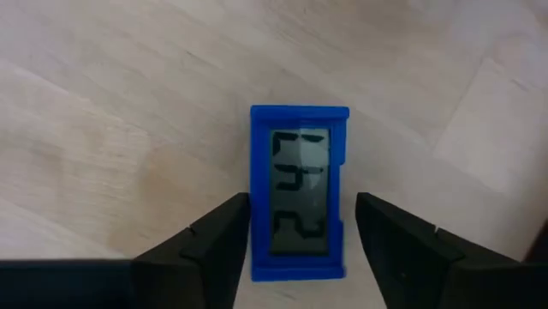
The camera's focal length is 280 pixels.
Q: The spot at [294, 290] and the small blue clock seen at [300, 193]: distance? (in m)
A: 0.050 m
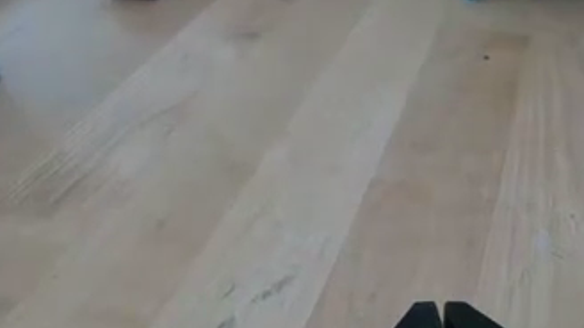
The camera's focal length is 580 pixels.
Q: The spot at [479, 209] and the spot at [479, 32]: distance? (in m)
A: 0.136 m
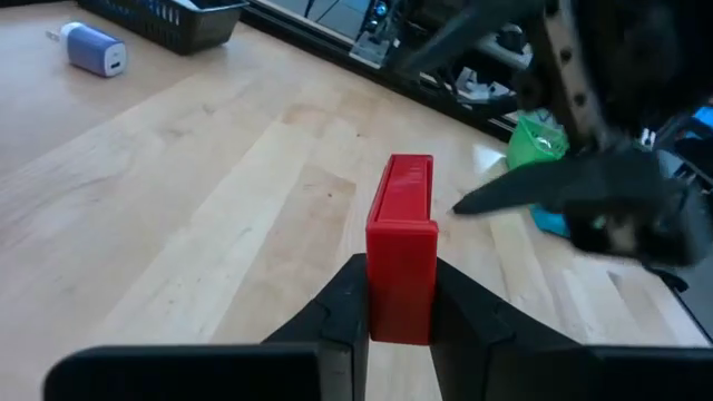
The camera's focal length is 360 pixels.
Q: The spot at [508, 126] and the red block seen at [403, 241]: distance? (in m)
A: 0.553 m
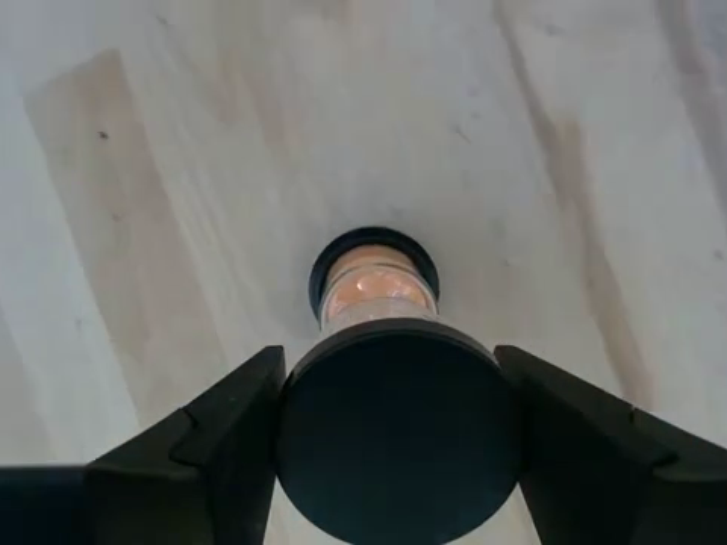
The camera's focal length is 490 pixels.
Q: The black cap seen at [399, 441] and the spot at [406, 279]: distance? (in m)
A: 0.068 m
